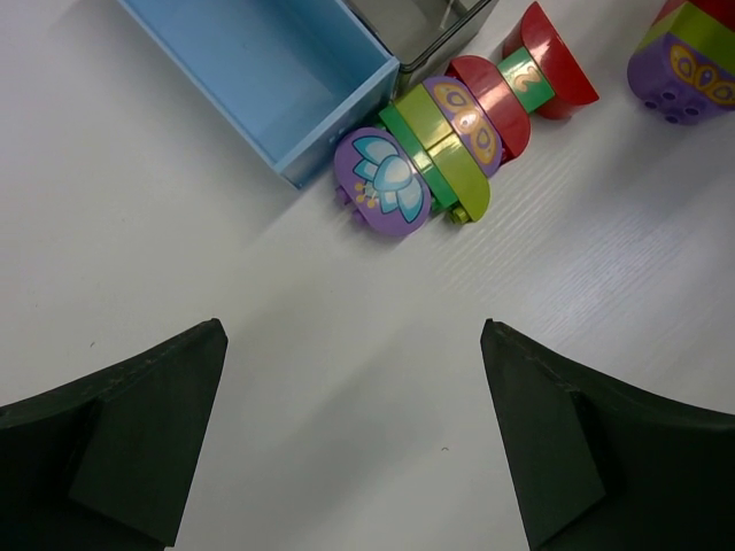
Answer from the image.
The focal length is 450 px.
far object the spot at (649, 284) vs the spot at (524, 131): the spot at (649, 284)
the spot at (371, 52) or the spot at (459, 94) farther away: the spot at (459, 94)
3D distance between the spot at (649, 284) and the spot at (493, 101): 154 millimetres
